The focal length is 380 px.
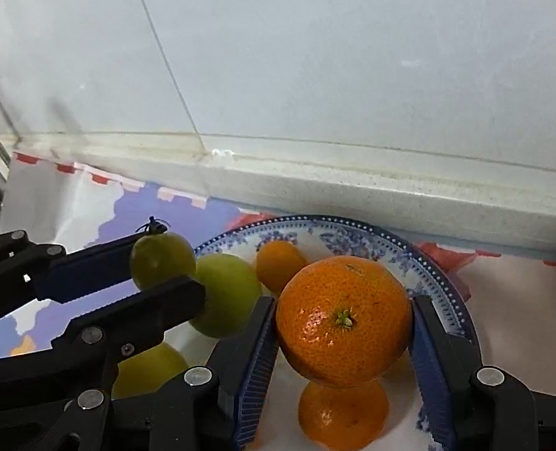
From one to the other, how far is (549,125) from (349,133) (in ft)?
0.378

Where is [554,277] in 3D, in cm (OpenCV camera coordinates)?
(15.5, 3.2, 17.0)

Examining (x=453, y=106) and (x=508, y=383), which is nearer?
(x=508, y=383)

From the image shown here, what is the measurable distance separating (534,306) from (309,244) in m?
0.146

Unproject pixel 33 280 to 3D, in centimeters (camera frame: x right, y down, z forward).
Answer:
(-9.8, 2.3, 12.5)

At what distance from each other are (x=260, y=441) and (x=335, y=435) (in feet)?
0.169

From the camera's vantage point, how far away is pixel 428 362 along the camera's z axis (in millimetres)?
81

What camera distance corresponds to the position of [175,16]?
20.7 cm

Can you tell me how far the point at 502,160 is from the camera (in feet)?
0.567

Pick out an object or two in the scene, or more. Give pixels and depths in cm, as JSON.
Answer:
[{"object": "orange", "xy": [344, 322], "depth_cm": 9.5}]

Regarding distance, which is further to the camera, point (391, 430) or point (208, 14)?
point (208, 14)

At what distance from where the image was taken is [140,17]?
8.72 inches

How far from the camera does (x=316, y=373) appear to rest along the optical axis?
0.322 ft

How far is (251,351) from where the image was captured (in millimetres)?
90

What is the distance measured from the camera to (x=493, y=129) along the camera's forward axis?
0.534 ft

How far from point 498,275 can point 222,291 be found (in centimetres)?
15.6

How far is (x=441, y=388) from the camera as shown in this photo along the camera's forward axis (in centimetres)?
7.1

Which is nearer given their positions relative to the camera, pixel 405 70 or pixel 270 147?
pixel 405 70
